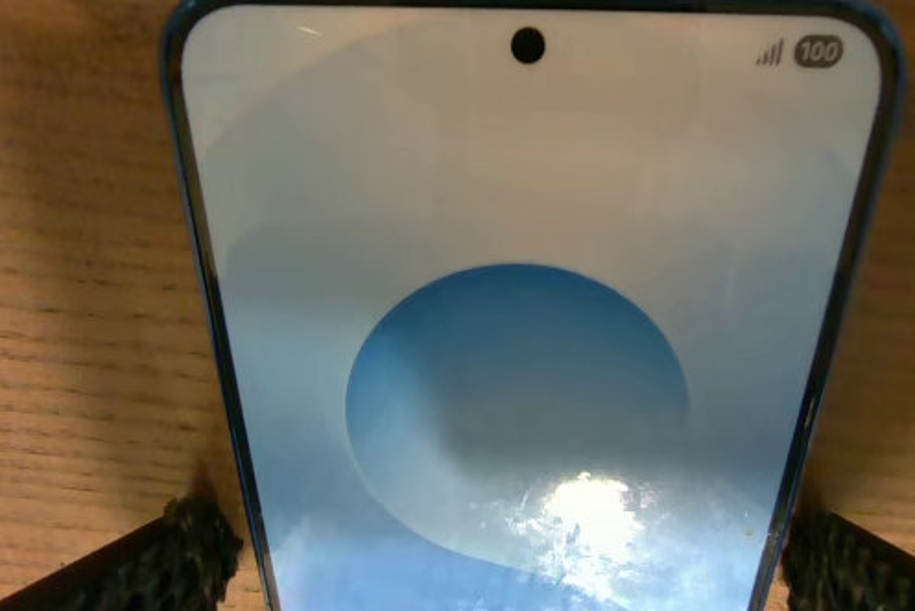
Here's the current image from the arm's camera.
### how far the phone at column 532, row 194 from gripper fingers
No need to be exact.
2 in

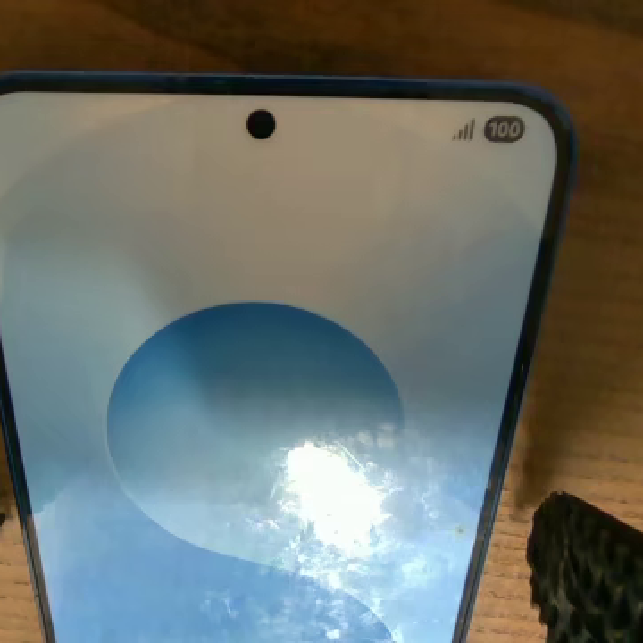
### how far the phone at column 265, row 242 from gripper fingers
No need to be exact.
2 in

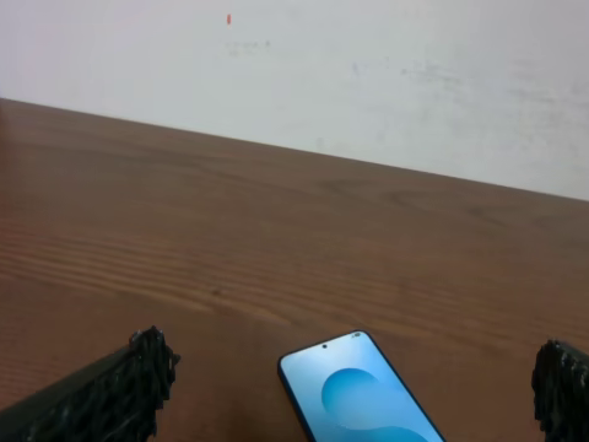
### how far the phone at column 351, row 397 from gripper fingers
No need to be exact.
7 in

